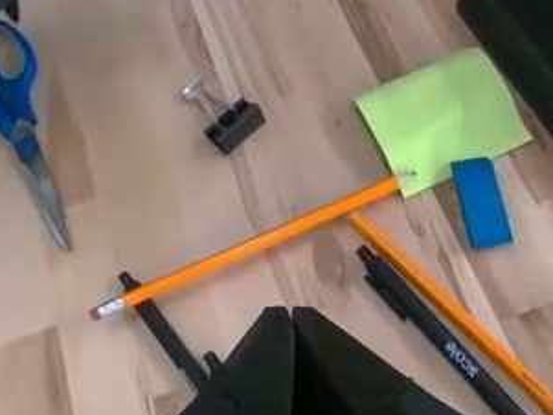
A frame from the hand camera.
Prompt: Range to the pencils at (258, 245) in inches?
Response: Somewhere near 12.5 inches.

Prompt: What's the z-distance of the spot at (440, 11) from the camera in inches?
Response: Close to 14.7 inches.

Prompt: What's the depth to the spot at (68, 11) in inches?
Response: Looks like 16.6 inches.

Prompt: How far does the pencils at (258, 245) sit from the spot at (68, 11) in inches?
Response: My estimate is 9.3 inches.

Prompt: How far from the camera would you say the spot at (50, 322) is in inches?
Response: Looks like 12.9 inches.

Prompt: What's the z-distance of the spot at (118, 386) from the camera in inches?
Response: 12.1 inches, roughly.

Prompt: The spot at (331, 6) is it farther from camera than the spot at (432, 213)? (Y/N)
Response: Y

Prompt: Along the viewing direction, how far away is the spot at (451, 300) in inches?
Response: I'd say 11.7 inches.

